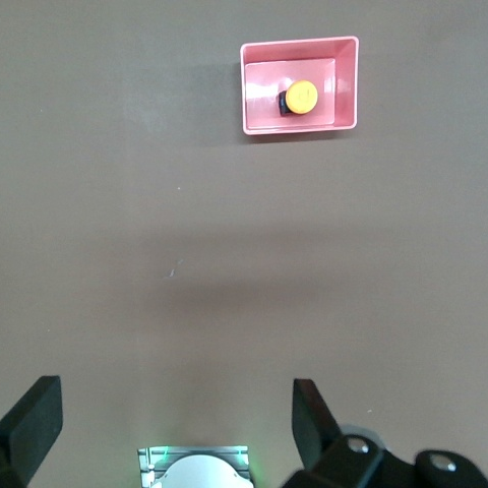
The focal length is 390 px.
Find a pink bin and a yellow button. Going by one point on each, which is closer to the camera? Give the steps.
Pink bin: pixel (322, 61), depth ≈ 54.7 cm
Yellow button: pixel (302, 92), depth ≈ 48.3 cm
Compare the depths: 48.3 < 54.7
Answer: yellow button
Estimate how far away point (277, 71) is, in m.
0.551
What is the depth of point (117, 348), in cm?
65.5
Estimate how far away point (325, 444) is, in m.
0.112
